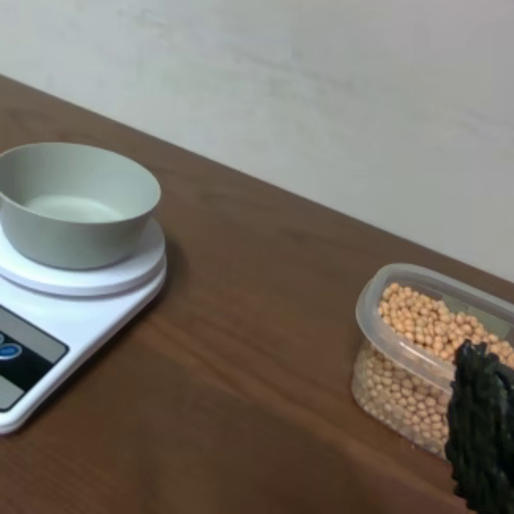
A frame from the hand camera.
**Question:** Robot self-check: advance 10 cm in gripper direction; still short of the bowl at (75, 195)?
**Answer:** yes

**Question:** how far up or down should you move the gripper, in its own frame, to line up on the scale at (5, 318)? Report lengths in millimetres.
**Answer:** down: 114

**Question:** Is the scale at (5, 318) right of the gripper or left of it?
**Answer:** left

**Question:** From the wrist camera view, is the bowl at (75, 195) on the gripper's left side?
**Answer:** yes

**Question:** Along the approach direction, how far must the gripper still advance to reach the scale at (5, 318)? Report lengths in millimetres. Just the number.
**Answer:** 195

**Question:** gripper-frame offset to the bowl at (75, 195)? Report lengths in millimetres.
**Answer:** left: 91, down: 78, forward: 316

